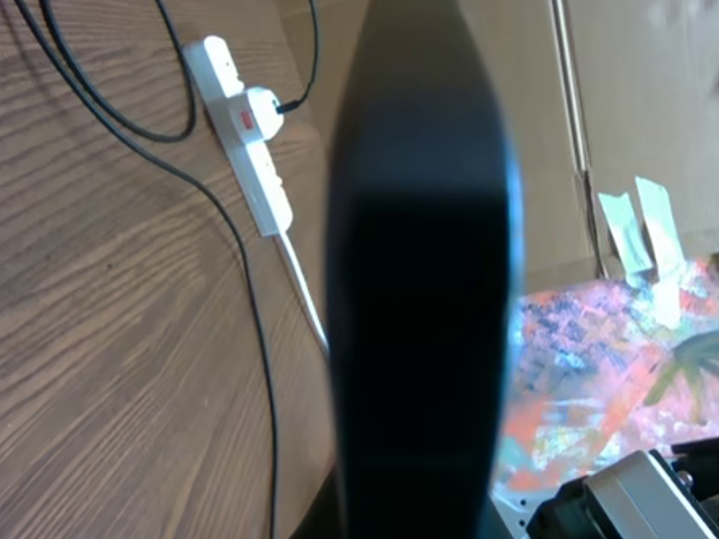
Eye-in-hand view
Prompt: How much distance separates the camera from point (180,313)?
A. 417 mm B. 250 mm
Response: A.

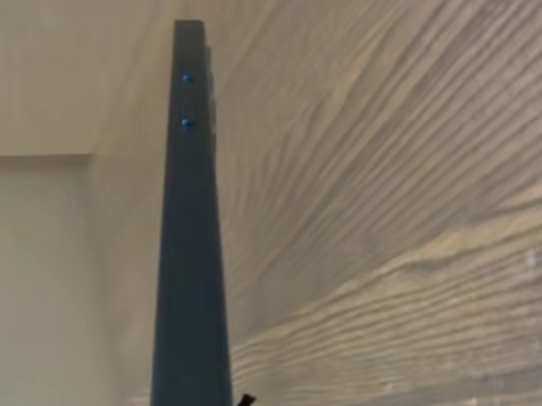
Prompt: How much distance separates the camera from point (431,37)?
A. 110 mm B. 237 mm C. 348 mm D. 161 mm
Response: C.

